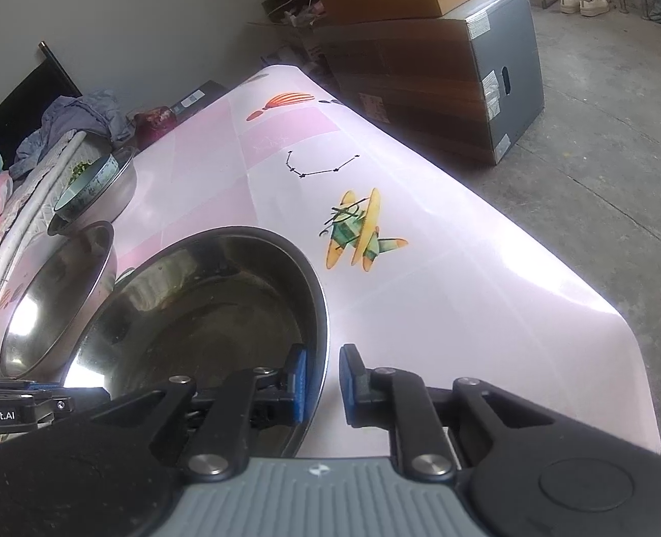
(1) Which is closest to the camera between the point at (441,117) and the point at (7,347)?
[a] the point at (7,347)
[b] the point at (441,117)
Solution: a
(2) Estimate the camera's range to the point at (637,247).
[a] 0.619 metres
[b] 0.406 metres
Solution: a
(3) The point at (520,467) is how far from the camera?
[a] 0.013 metres
[b] 0.052 metres
[c] 0.021 metres
[d] 0.033 metres
Solution: b
(4) Range to the point at (140,40)?
[a] 0.504 metres
[b] 0.876 metres
[c] 2.640 metres
[d] 1.521 metres
Solution: d
(5) Report the depth value at the point at (405,110).
[a] 0.578 metres
[b] 1.035 metres
Solution: b
(6) If you measured straight from the point at (140,40) to the point at (612,147) with a ruler, what would you get?
[a] 2.931 metres
[b] 4.158 metres
[c] 2.066 metres
[d] 5.900 metres
Solution: c
(7) camera to the point at (612,147) distance pls
[a] 0.799 metres
[b] 1.229 metres
[c] 0.520 metres
Solution: a
